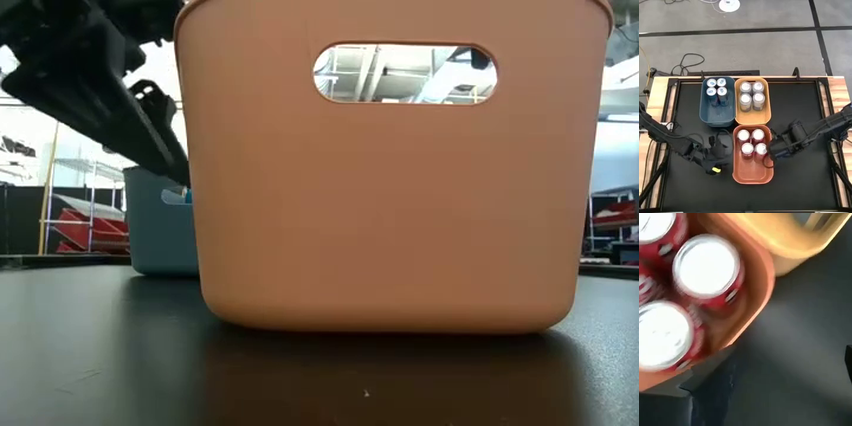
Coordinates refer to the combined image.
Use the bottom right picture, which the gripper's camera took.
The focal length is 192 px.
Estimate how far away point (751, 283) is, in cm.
22.1
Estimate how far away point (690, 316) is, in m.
0.175
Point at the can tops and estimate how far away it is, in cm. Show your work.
Pixel: (705, 263)
Edge pixels: (683, 289), (729, 242)
Apparent size = √((729 − 683)² + (289 − 242)²) = 66 px
Real size ≈ 5.9 cm
Depth = focal length × real size ÷ apparent size = 192 × 5.9 ÷ 66 = 17.2 cm
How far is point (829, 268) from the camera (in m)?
0.331
